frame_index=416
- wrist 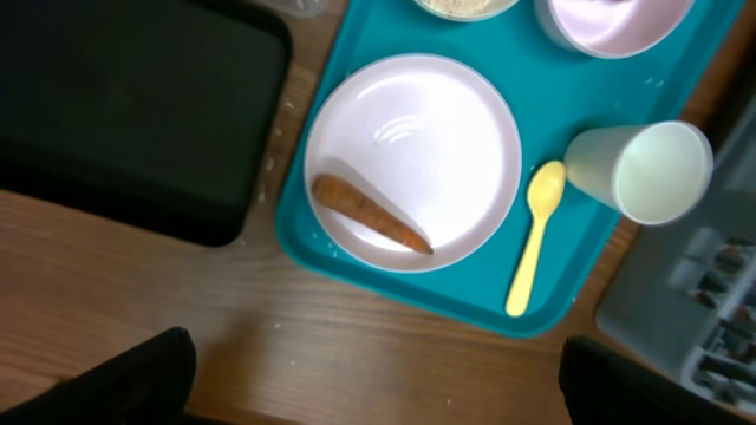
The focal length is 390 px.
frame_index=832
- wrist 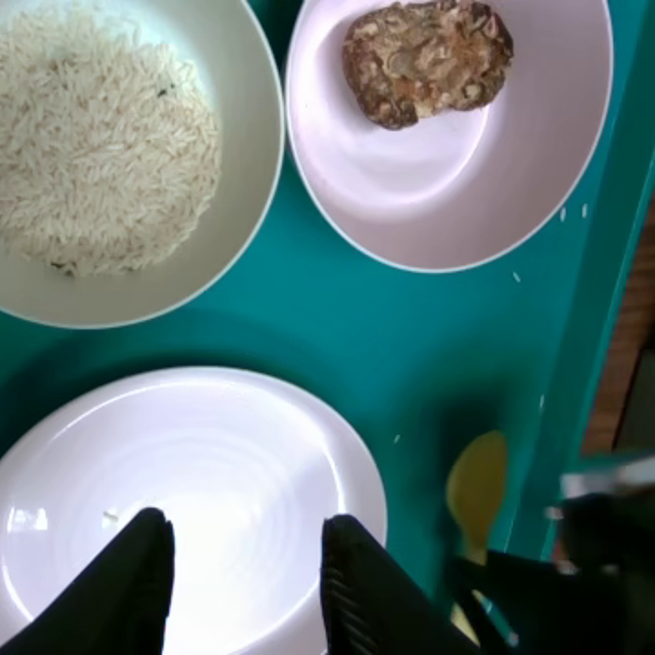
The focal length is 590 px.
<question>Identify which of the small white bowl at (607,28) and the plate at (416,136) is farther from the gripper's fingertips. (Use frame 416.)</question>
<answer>the small white bowl</answer>
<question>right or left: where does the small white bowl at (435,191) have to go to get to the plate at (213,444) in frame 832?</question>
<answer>left</answer>
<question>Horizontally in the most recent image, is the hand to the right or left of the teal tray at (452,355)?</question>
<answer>left</answer>
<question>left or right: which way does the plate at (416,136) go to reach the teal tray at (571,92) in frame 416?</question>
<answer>right</answer>
